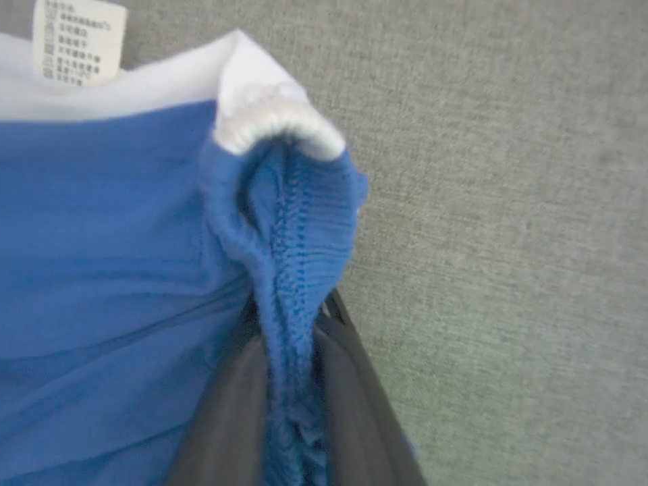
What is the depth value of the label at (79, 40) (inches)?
approximately 3.4 in

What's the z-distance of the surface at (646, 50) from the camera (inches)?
approximately 4.0 in

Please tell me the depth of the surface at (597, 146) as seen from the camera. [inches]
approximately 4.0 in

